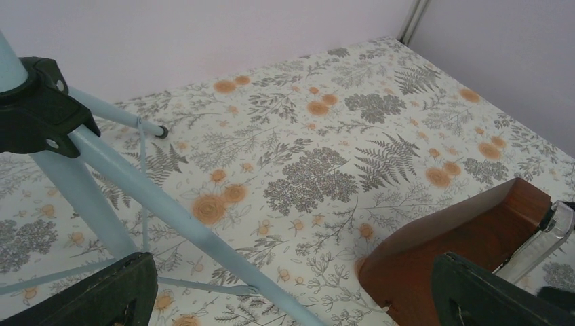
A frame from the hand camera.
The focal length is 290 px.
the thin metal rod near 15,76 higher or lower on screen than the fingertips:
higher
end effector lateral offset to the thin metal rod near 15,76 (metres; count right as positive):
-0.118
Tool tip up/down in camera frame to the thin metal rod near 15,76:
up
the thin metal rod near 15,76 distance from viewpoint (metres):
0.123
